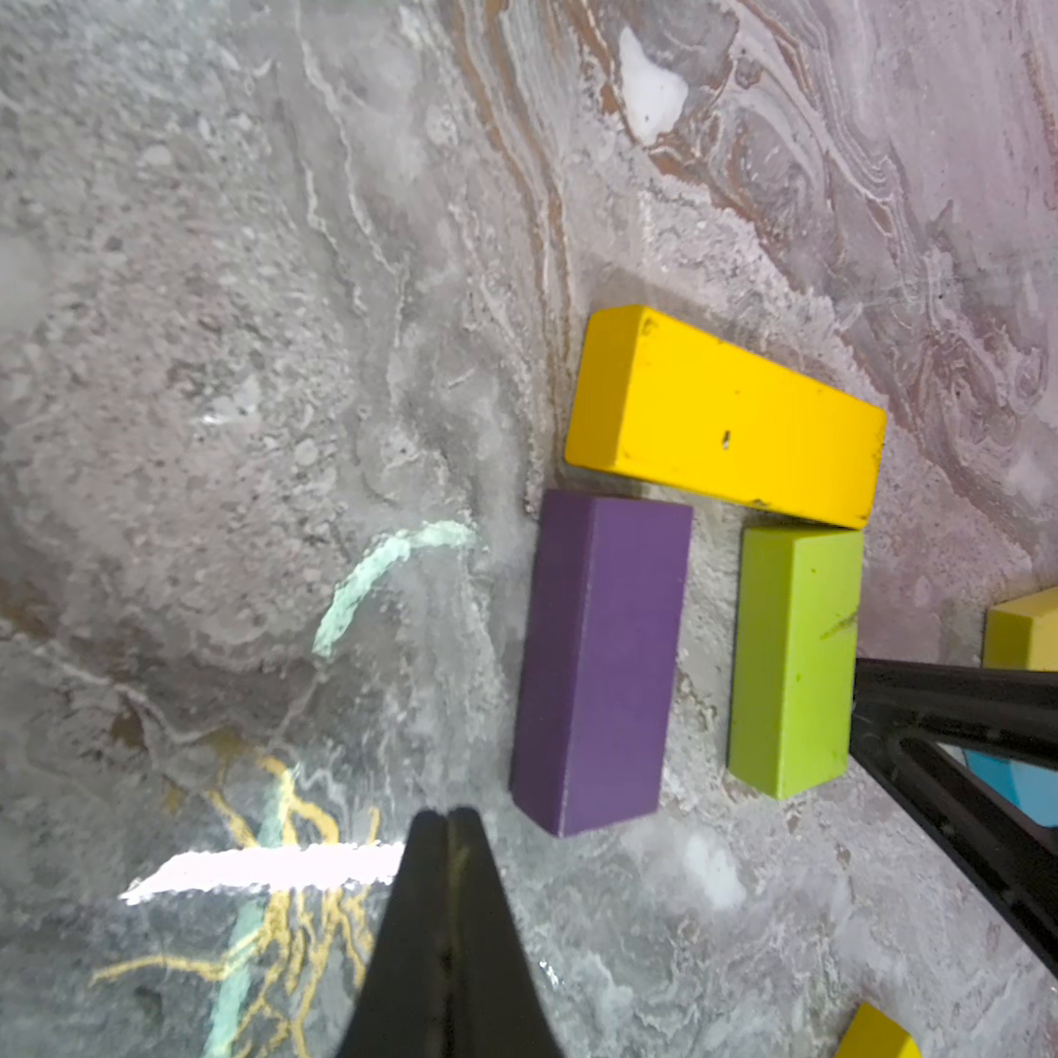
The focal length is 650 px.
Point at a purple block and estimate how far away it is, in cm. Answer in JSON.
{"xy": [612, 545], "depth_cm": 12.3}
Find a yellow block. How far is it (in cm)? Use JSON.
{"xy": [690, 415], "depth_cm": 13.0}
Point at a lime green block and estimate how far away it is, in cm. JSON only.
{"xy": [800, 565], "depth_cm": 15.4}
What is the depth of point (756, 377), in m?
0.140
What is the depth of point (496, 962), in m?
0.067
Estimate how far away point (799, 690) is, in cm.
15.7
